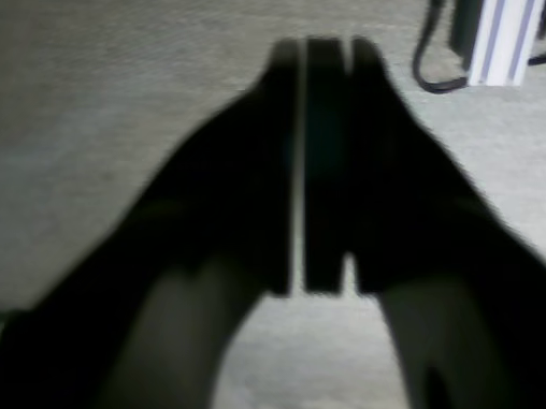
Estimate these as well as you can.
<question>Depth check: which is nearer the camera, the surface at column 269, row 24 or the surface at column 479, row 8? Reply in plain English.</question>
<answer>Going with the surface at column 479, row 8.</answer>
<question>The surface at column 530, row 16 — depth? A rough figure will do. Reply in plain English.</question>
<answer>0.59 meters or so.</answer>
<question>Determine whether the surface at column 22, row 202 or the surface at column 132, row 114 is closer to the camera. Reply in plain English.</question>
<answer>Looks like the surface at column 132, row 114.</answer>
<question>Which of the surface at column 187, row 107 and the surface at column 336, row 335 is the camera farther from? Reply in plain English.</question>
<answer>the surface at column 336, row 335</answer>
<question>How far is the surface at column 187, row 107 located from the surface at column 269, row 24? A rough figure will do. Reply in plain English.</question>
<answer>Roughly 0.17 meters in a straight line.</answer>
